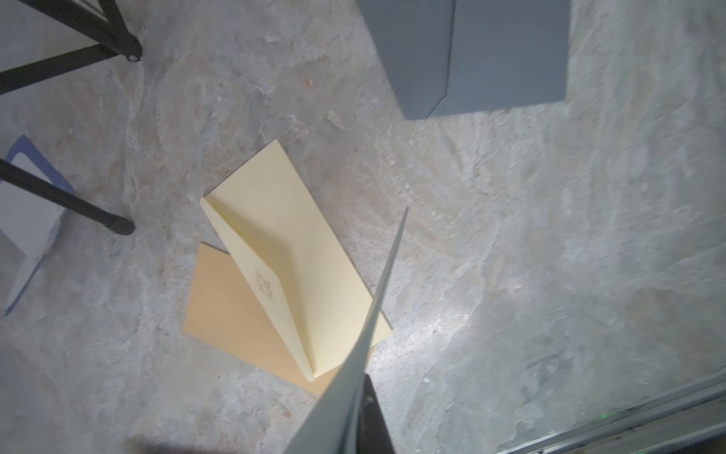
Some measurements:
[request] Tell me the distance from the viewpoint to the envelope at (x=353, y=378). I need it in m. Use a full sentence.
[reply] From where the picture was taken, the envelope at (x=353, y=378) is about 0.082m away.
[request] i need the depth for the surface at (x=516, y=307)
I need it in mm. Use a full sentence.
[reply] In camera coordinates, the surface at (x=516, y=307) has a depth of 244mm.
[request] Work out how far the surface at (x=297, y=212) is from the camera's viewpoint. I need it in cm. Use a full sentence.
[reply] The surface at (x=297, y=212) has a depth from the camera of 26.5cm.
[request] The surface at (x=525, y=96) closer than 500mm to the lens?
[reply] yep
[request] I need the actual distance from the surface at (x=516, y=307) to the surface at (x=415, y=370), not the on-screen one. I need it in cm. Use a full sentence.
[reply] distance from the surface at (x=516, y=307) to the surface at (x=415, y=370) is roughly 11.7cm
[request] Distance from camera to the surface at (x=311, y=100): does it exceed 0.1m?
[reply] yep
